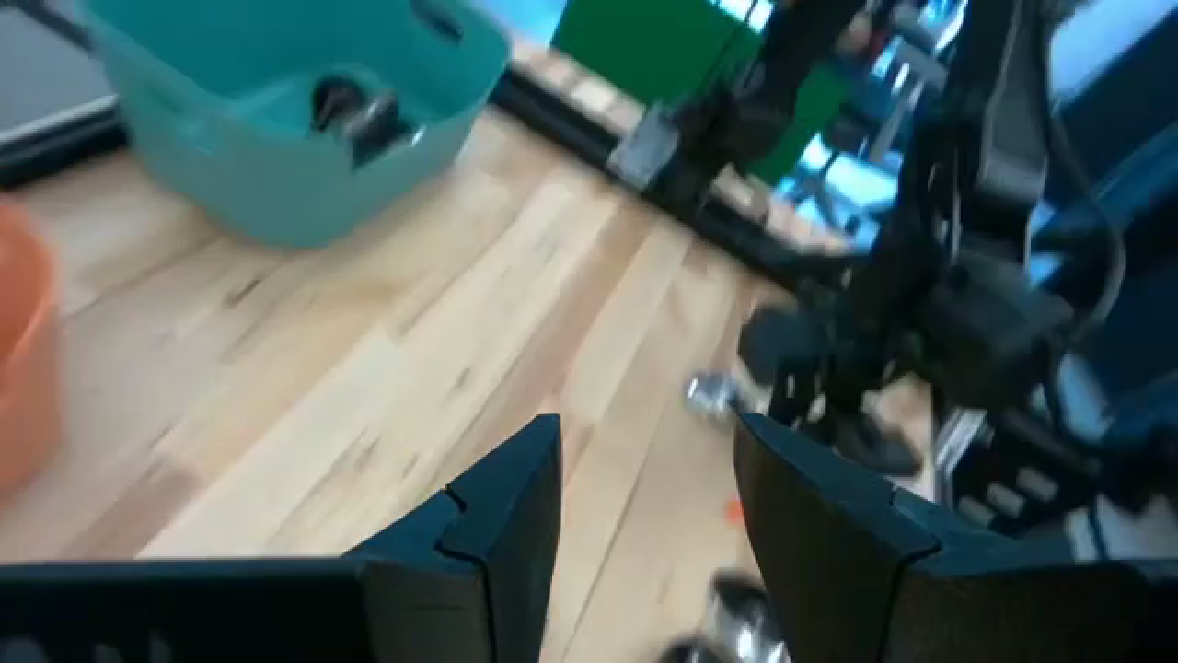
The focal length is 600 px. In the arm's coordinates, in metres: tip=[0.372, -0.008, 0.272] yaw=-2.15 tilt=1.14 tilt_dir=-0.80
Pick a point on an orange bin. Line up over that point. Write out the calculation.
Orange bin: at (30, 415)
Spot straight below the gripper: below the image
Gap right in the image: about -0.183 m
Gap up in the image: about 0.088 m
Image right, in the arm's axes = (cos(yaw), sin(yaw)) = (cos(-2.15), sin(-2.15)) = (-0.547, -0.837)
Image up, in the arm's axes = (-sin(yaw), cos(yaw)) = (0.837, -0.547)
Move = gap right * image right + gap up * image up = -0.183 * (-0.547, -0.837) + 0.088 * (0.837, -0.547) = (0.174, 0.105) m
Target = tip + move = (0.372, -0.008) + (0.174, 0.105) = (0.546, 0.097) m
Length of the move = sqrt(0.174^2 + 0.105^2) = 0.203 m
Lined up to begin with (within 0.02 m)? 0.203 >= 0.02, so no
